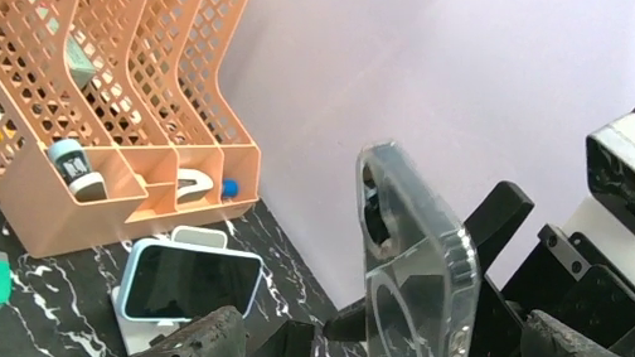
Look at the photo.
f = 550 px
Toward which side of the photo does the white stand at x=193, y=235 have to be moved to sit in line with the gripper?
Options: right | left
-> right
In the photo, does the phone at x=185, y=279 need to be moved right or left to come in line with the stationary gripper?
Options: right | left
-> right
